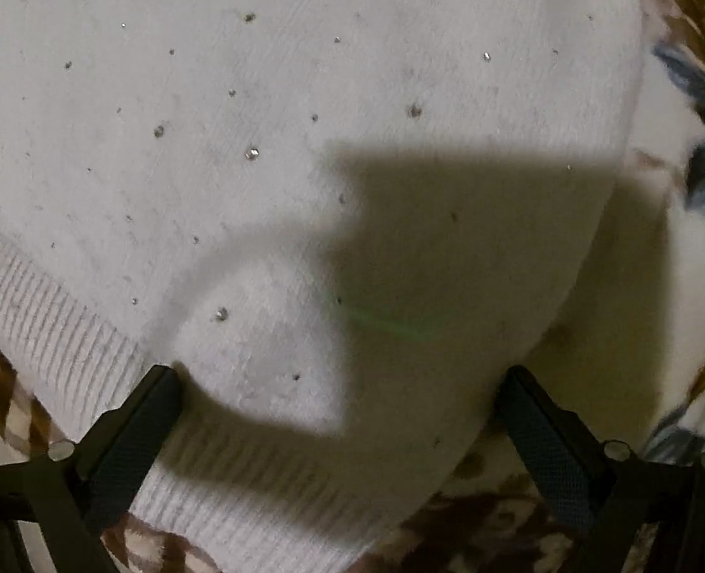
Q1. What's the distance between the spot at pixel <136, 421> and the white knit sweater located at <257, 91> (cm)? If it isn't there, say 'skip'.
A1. The 3D distance between the spot at pixel <136, 421> and the white knit sweater located at <257, 91> comes to 9.2 centimeters.

